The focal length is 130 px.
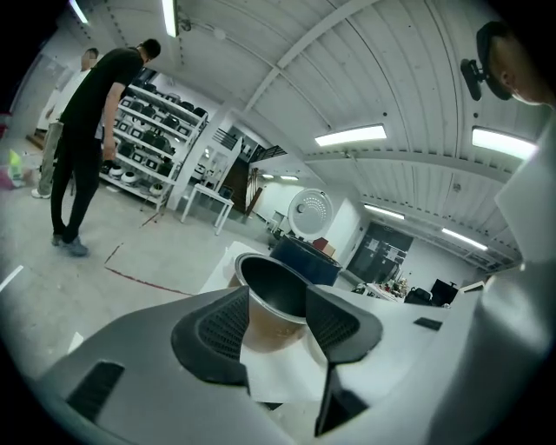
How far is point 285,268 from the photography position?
35.6cm

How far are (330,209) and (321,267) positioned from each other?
382 millimetres

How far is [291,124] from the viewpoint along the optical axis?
97.89 inches

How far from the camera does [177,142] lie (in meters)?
1.88

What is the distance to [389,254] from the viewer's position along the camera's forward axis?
11.949ft

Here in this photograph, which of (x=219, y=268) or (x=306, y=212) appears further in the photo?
(x=306, y=212)

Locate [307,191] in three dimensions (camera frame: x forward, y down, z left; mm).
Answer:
(622, -148, -137)

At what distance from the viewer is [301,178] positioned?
4.96m

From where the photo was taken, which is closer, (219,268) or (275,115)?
(219,268)

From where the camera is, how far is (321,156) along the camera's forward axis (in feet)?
9.66

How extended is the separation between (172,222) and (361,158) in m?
3.62

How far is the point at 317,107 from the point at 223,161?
12.903 ft

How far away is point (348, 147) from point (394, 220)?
121.25 inches

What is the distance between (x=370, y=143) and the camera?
1.80m

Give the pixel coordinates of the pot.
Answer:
[274,291]

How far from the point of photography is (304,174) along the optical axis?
463.7 centimetres

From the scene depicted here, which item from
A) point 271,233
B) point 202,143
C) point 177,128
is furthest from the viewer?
point 271,233

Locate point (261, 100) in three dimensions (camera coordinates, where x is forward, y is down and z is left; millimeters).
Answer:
(2084, -2472, 364)
